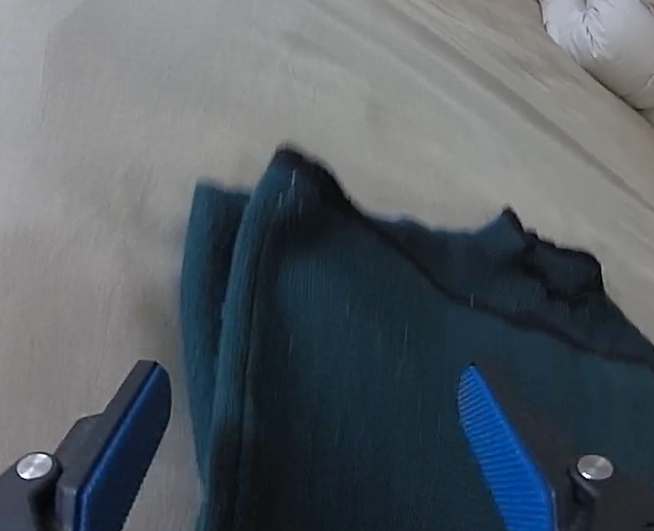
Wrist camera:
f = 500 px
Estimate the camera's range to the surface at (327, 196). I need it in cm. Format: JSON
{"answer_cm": 21.3}
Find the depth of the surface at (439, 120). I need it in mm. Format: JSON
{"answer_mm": 387}
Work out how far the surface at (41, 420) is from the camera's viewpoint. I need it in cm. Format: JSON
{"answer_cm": 12.7}
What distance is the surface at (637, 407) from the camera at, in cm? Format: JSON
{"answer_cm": 29.4}
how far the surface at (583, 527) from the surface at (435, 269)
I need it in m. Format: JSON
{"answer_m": 0.199}
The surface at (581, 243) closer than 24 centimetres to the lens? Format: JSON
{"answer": false}
